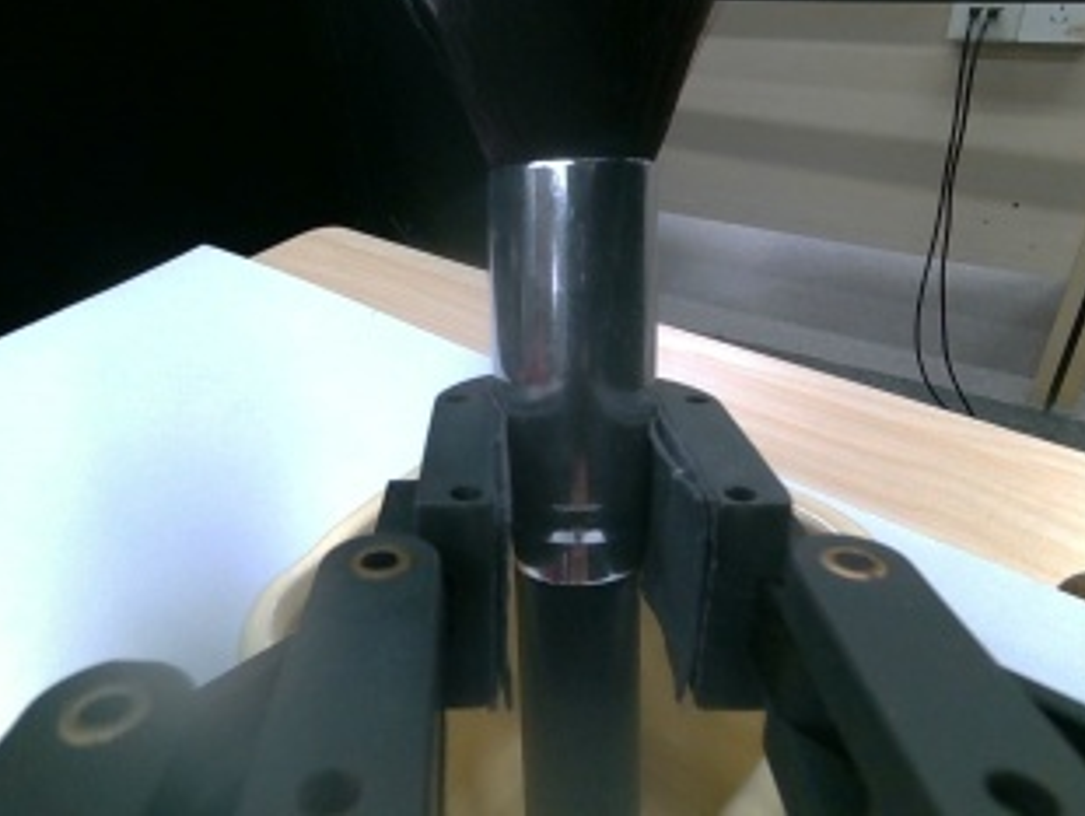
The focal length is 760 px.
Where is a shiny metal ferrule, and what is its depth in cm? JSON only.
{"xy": [568, 204], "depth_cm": 8.2}
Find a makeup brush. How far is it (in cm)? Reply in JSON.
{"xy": [568, 47], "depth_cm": 7.6}
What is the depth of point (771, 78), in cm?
125.9
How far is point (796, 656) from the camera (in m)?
0.068
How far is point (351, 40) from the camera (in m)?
1.131
